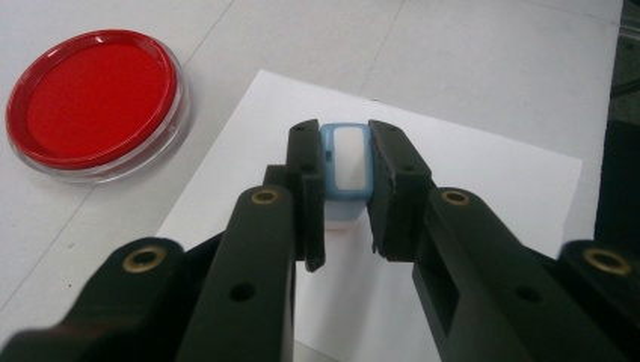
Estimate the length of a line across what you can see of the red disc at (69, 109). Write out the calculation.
Real size: about 7.5 cm
Opposite edges: (11, 139), (170, 60)
Size in pixels = sqrt((170 - 11)^2 + (139 - 60)^2) = 178 px
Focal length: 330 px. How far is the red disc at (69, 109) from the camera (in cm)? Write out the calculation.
Depth = focal length * real size / size in pixels = 330 * 7.5 / 178 = 13.9 cm
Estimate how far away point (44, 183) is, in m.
0.15
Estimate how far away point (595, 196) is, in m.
0.13
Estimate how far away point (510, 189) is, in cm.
13.7
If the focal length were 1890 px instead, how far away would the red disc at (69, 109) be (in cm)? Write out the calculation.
Depth = focal length * real size / size in pixels = 1890 * 7.5 / 178 = 79.6 cm
